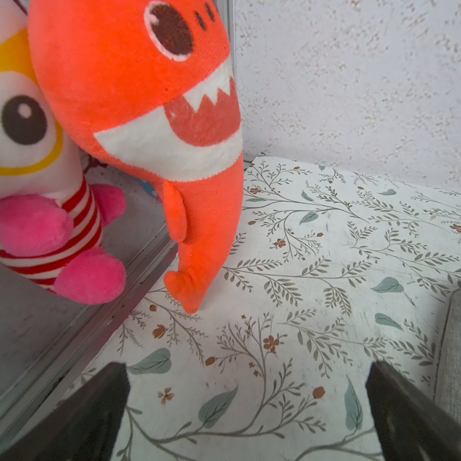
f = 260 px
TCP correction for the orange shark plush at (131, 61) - left 52 millimetres, up 98 millimetres
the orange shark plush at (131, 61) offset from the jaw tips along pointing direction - 67 millimetres
